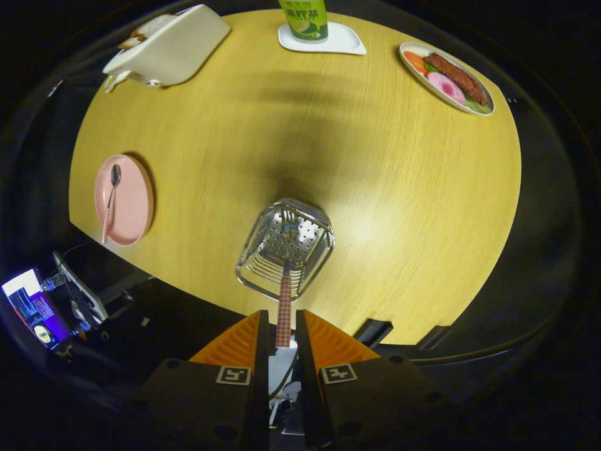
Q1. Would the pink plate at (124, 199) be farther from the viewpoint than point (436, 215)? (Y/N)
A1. Y

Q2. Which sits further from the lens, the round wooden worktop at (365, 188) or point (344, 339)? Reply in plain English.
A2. It would be the round wooden worktop at (365, 188).

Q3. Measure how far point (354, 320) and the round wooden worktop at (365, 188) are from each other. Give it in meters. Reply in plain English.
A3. About 0.247 metres apart.

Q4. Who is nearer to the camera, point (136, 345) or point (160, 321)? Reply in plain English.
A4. Closer: point (136, 345)

